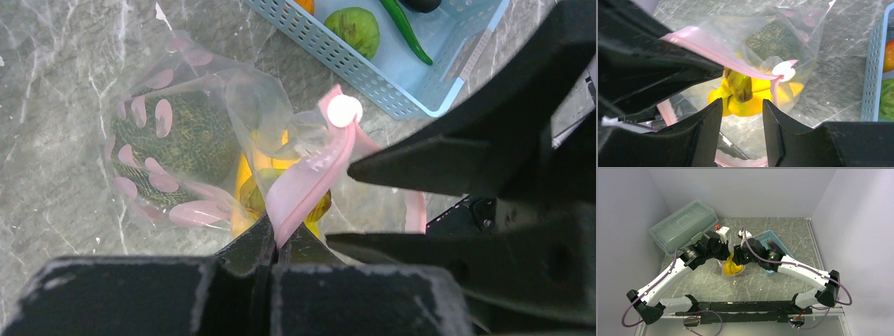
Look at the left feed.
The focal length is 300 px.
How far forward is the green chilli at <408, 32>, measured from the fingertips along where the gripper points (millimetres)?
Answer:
approx. 349 millimetres
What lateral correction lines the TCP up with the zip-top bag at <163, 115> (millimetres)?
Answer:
157 millimetres to the left
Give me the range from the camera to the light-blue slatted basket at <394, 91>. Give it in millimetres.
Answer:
approx. 364 millimetres
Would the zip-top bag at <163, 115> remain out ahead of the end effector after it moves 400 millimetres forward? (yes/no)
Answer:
no
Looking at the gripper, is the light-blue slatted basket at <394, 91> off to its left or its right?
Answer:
right
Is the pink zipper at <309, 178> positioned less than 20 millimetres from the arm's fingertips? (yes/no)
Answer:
no
